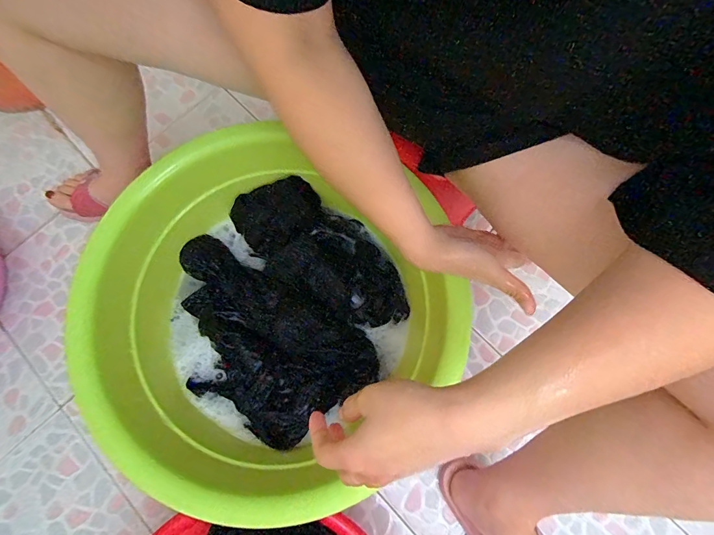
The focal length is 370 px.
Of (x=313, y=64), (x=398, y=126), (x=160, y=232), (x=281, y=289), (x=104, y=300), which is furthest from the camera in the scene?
(x=281, y=289)

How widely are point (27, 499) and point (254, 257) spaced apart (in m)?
0.508

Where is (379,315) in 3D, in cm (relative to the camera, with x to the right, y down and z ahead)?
(3.5, 7.6, 58.2)

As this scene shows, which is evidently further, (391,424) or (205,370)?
(205,370)

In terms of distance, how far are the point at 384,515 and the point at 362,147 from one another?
553mm

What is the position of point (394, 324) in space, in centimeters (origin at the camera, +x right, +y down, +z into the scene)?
(5.9, 8.9, 57.5)

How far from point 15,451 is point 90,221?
0.397 m

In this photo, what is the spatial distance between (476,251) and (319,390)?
317 mm

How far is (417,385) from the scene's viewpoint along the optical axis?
0.258m

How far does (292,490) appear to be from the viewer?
16.93 inches

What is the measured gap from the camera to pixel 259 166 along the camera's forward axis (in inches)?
21.81

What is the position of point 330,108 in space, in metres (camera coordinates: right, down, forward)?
(-0.022, -0.130, 0.304)

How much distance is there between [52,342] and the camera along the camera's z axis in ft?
2.057

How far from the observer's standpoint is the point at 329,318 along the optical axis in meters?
0.587

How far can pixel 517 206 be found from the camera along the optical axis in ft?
1.253

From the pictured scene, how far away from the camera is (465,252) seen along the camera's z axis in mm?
378

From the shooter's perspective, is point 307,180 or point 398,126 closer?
point 398,126

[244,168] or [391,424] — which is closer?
[391,424]

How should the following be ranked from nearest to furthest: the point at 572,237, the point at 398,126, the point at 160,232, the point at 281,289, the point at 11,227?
1. the point at 572,237
2. the point at 398,126
3. the point at 160,232
4. the point at 281,289
5. the point at 11,227

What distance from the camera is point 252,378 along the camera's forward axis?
56.1cm

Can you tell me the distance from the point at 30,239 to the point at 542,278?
923 millimetres

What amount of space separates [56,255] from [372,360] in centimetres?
60.3

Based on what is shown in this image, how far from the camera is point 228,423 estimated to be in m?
0.545
